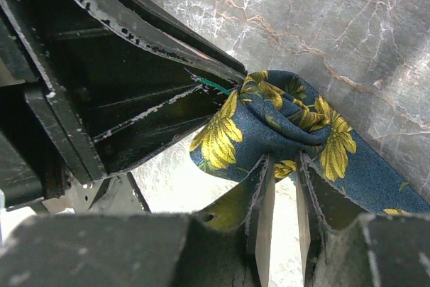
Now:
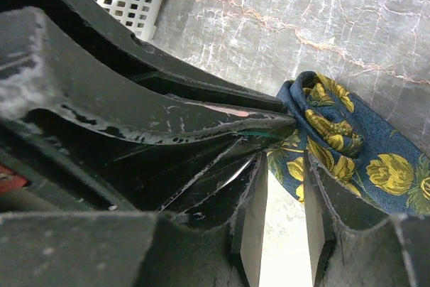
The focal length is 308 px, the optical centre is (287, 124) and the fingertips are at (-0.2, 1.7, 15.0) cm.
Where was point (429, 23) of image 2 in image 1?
out of view
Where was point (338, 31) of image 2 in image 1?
[387, 73]
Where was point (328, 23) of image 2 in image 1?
[374, 59]
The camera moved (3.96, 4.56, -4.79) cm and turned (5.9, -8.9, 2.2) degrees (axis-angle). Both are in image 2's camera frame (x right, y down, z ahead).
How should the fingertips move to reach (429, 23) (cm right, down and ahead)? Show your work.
Match in image 1: out of view, so can't triangulate
Estimated depth ≈ 15.3 cm
Right of the camera = (x - centre x) × depth / focal length = (429 - 287) × 15.3 / 308 = 7.1 cm
Down from the camera = (y - centre y) × depth / focal length = (23 - 124) × 15.3 / 308 = -5.0 cm
Offset = (right, down, depth) - fingertips = (7.1, -5.0, 15.3) - (-0.2, 1.7, 15.0) = (7.3, -6.7, 0.3) cm
Would the fingertips close on that exact spot? no
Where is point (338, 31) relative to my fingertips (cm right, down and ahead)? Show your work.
Match in image 1: (387, 73)
Lens distortion: small
With the camera's turn undone = (387, 73) rotated by (-5.9, 8.9, -2.2) degrees = (440, 98)
Shift in x = 440 - 338 = 102 px
Pixels from centre = 440 - 287 = 153 px
Depth = (focal length × move right - pixels from centre × move ahead) / shift = (308 × 3.96 - 153 × (-4.79)) / 102 = (1219.68 - (-732.87)) / 102 = 1952.55 / 102 = 19.1 cm
Right of the camera = (x - centre x) × depth / focal length = (338 - 287) × 19.1 / 308 = 3.2 cm
Down from the camera = (y - centre y) × depth / focal length = (31 - 124) × 19.1 / 308 = -5.8 cm
Offset = (right, down, depth) - fingertips = (3.2, -5.8, 19.1) - (-0.2, 1.7, 15.0) = (3.4, -7.5, 4.1) cm
Would the fingertips close on that exact spot? no
